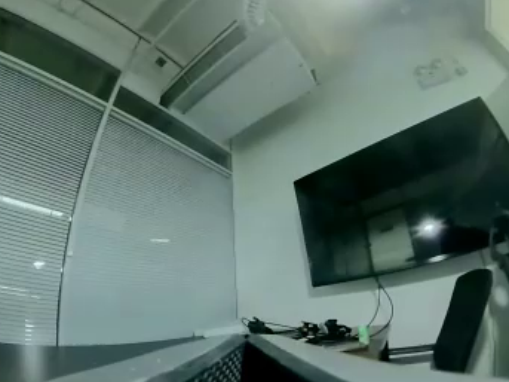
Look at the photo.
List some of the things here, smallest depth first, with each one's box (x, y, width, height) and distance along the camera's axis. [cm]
white window blind: [61, 111, 175, 232]; 135.4 cm
white air conditioner: [162, 19, 153, 124]; 159.3 cm

